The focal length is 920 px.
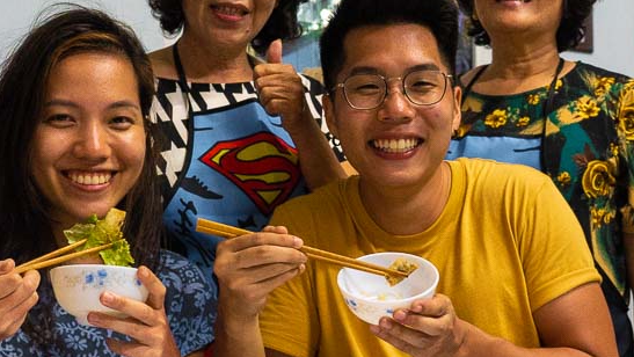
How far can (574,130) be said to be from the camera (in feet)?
7.41

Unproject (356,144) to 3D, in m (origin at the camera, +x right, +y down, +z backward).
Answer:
(0.07, -0.06, -1.76)

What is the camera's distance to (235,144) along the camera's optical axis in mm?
2099

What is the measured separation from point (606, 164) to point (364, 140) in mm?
784

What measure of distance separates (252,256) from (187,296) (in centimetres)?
34

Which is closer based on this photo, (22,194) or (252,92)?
(22,194)

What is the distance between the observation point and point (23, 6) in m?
3.44

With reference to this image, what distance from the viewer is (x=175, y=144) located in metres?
2.07

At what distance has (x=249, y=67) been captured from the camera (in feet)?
7.36

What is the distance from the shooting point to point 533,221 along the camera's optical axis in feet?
5.84

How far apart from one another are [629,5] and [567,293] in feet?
10.8

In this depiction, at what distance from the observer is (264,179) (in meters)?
2.10

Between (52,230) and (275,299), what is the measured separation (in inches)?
17.6

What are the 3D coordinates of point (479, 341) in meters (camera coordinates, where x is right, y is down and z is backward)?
(0.27, 0.27, -1.53)

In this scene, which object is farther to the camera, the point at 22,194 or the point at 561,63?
the point at 561,63

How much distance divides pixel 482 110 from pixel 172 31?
31.6 inches

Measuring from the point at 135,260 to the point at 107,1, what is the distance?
211cm

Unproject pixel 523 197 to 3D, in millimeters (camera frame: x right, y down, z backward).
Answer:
(395, 39, -1814)

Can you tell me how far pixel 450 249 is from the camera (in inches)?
70.8

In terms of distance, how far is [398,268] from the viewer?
5.24 ft

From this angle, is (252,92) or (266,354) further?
(252,92)
